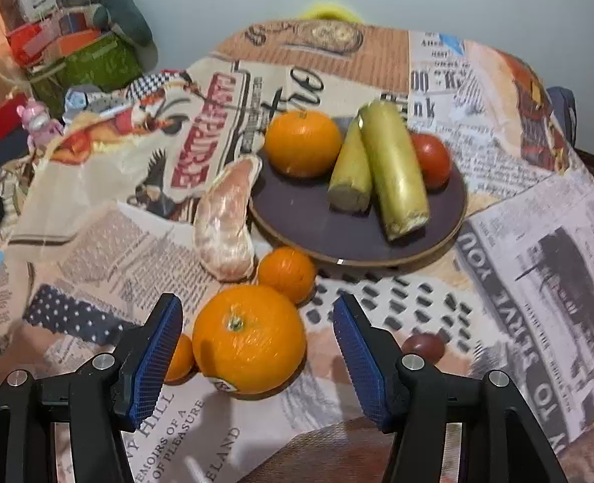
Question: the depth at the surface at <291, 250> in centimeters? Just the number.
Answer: 19.9

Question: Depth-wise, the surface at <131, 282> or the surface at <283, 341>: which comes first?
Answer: surface at <283, 341>

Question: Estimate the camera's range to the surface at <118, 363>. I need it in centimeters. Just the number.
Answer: 7.1

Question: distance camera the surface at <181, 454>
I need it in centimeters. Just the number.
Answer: 13.3

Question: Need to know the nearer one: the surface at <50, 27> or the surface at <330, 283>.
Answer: surface at <330, 283>

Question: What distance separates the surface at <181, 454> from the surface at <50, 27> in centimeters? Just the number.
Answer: 170.4

